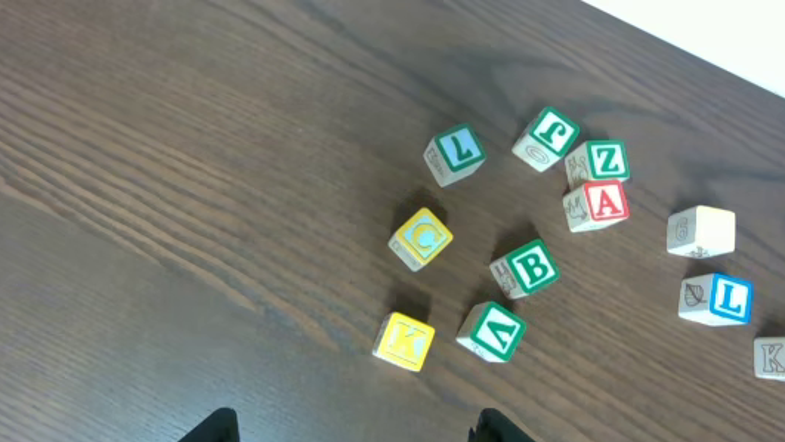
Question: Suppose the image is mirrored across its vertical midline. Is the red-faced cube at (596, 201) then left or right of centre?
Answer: left

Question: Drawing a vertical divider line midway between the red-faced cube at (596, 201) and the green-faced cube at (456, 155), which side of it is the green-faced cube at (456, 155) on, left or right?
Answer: left

